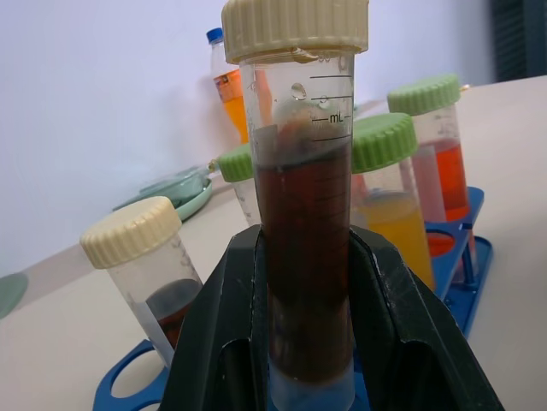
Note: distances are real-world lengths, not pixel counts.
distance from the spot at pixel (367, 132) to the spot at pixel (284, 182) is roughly 6 centimetres
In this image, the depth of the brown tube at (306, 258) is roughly 8 centimetres.
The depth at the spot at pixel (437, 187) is 19 centimetres.
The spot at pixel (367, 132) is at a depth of 13 centimetres.
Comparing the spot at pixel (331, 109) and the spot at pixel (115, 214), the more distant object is the spot at pixel (115, 214).
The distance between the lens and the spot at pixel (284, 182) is 8 centimetres.
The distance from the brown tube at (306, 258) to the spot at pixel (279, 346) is 3 centimetres.
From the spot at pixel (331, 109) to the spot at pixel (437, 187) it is 14 centimetres.
